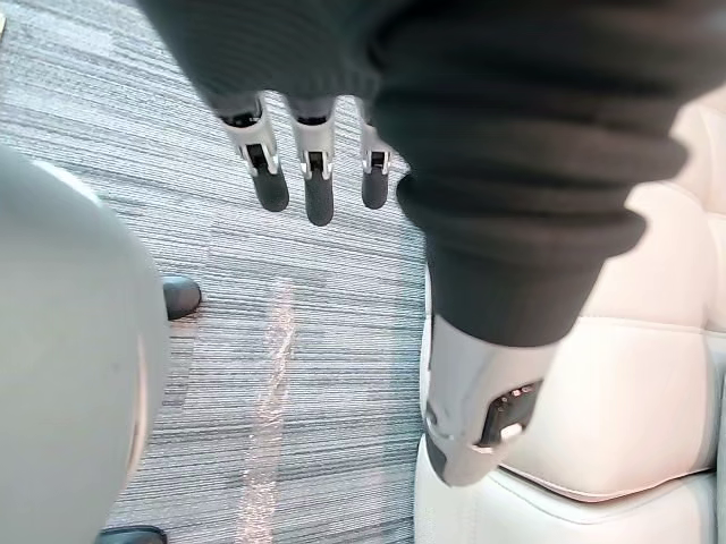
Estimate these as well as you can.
What's the additional depth of pixel 634,486 compared with pixel 464,268?
Answer:
30.3 centimetres
Pixel 289,498 and pixel 548,280: which of them is farther from the lens?
Answer:
pixel 289,498
Tell me if pixel 104,93 is beyond 40 centimetres from the camera. Yes or no?
Answer:
yes
How far does pixel 548,280 sit from pixel 289,498?
Answer:
64.2 centimetres
Tell me the distance between the camera and pixel 419,118.
Answer:
5.5 centimetres
Checking: how far is pixel 399,415 from my camera right now?
Answer:
68.3 centimetres
Tell me the distance between pixel 634,486 and pixel 464,268.
Answer:
45.7 centimetres
